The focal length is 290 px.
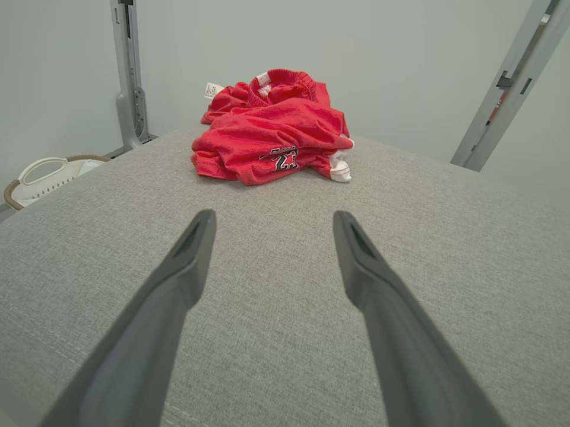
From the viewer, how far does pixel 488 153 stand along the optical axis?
73.4cm

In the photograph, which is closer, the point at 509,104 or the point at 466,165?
the point at 509,104

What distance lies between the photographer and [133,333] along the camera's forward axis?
6.0cm

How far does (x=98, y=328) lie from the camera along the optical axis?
0.626ft

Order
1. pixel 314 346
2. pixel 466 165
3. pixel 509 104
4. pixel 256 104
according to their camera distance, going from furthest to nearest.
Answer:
pixel 466 165 → pixel 509 104 → pixel 256 104 → pixel 314 346

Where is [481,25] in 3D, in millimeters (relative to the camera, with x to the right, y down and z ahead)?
(418, -400, 605)

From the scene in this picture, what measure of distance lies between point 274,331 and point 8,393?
202 mm

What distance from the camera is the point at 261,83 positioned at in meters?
0.42

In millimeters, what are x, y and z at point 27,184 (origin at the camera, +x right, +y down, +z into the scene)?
(-593, -66, 610)

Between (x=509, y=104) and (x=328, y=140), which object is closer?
(x=328, y=140)

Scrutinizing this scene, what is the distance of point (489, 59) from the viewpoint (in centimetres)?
63.4

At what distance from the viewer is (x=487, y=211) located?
1.165ft

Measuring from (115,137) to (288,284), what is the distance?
2.865 feet

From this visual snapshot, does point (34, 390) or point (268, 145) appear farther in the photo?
point (268, 145)

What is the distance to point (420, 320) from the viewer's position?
0.07 meters

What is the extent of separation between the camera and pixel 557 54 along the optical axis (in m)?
0.60

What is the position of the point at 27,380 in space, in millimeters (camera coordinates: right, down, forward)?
(-179, 117, 185)

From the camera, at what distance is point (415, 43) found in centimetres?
65.6

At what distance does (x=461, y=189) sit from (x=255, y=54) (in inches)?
24.83

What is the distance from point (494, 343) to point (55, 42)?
90.7 cm

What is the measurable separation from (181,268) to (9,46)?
0.76 m

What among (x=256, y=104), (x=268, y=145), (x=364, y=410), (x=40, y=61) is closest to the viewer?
(x=364, y=410)

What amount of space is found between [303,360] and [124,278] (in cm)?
14.5
